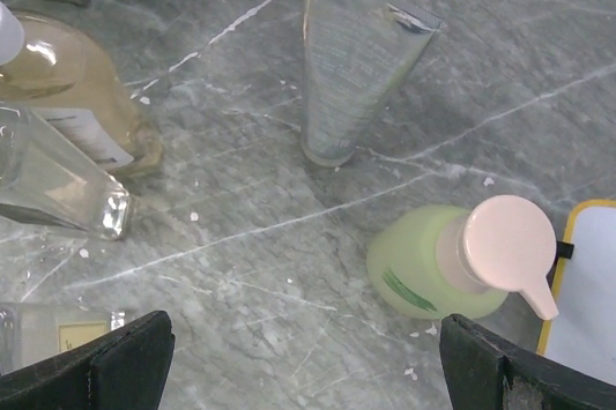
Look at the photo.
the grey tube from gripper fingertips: 16.8 cm
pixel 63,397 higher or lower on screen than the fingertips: lower
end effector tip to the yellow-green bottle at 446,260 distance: 12.3 cm
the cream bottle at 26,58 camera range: 23.2 cm
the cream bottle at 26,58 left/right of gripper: left
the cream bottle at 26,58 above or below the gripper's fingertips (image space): above
